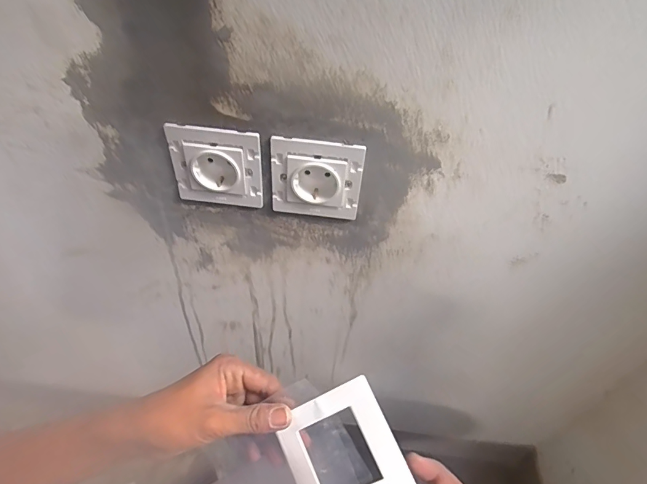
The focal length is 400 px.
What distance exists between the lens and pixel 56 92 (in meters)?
0.347

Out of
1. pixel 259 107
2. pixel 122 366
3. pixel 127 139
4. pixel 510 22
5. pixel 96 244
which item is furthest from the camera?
pixel 122 366

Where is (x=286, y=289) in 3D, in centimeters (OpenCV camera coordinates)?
(-4.6, 5.9, 50.0)

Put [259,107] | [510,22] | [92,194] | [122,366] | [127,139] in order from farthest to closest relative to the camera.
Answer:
[122,366], [92,194], [127,139], [259,107], [510,22]

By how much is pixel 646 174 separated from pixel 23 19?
50.5 centimetres

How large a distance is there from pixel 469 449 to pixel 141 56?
866 millimetres

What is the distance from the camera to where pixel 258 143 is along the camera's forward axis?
355 millimetres

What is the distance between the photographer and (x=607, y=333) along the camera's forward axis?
0.497 meters

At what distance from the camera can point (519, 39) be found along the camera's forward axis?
0.907ft

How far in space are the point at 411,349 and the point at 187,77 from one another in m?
0.425

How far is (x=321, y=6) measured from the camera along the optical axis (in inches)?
10.83

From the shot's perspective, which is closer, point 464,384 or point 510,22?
point 510,22

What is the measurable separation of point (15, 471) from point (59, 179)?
0.268 m

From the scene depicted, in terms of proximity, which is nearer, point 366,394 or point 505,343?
point 366,394

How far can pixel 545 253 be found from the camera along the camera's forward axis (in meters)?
0.414

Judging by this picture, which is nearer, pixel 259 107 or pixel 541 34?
pixel 541 34

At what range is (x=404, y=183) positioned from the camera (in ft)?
1.218

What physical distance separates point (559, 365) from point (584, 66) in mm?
423

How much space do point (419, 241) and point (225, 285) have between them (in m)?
0.245

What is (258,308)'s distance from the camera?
1.755ft

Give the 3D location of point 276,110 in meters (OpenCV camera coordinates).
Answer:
(-0.039, -0.109, 0.335)

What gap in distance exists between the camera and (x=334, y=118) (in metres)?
0.333

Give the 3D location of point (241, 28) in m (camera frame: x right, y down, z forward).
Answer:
(-0.059, -0.154, 0.291)
